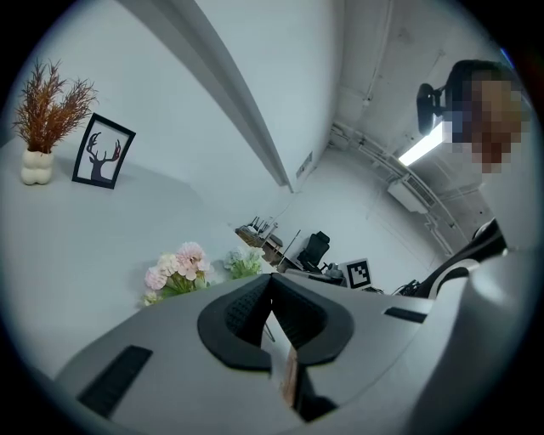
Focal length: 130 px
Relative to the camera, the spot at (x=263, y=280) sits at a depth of 9.4 centimetres.
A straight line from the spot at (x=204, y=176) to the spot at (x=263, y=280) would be 107.5 centimetres long.
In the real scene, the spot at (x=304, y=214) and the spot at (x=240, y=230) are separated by 155.3 centimetres, point to point.
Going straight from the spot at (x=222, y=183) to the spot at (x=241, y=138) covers 46.5 centimetres.
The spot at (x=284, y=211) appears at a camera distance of 300.9 centimetres.
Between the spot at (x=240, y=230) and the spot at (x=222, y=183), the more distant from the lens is the spot at (x=240, y=230).
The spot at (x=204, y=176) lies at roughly 95.6 centimetres from the camera.
